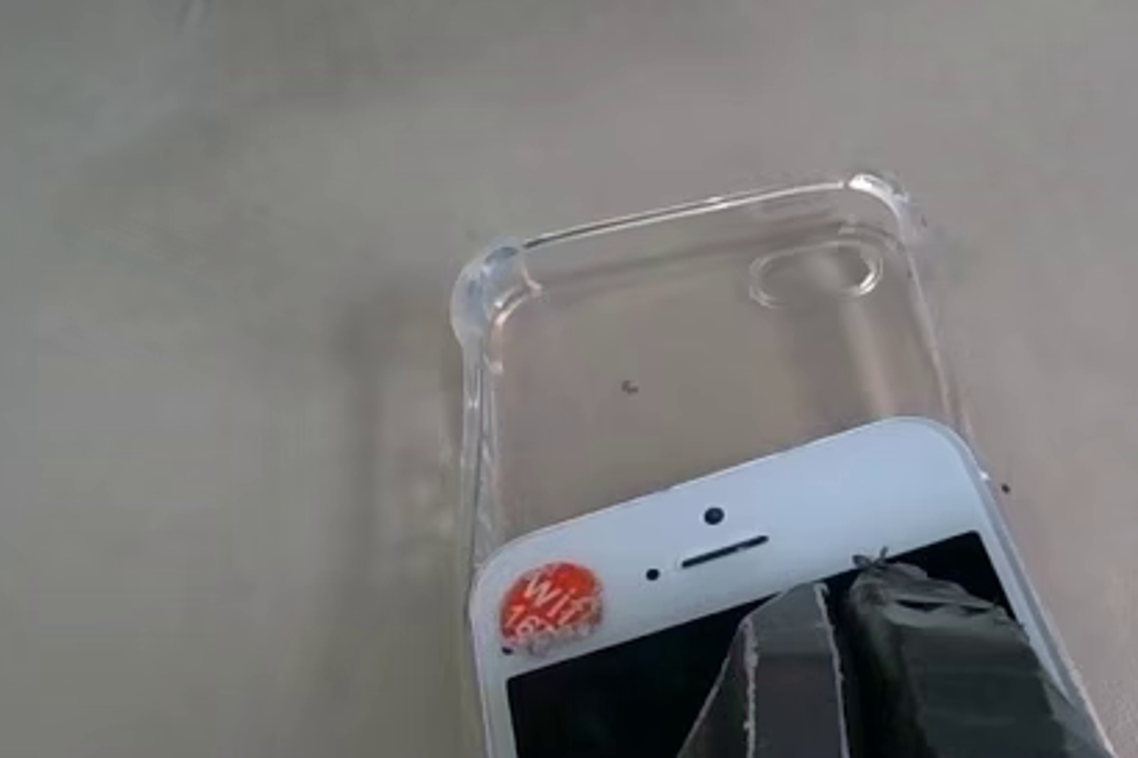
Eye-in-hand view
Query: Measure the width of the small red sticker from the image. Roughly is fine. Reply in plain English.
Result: Width-wise, the small red sticker comes in at 1 cm.
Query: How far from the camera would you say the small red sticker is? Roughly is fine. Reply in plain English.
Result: The range from the camera to the small red sticker is 11 cm.
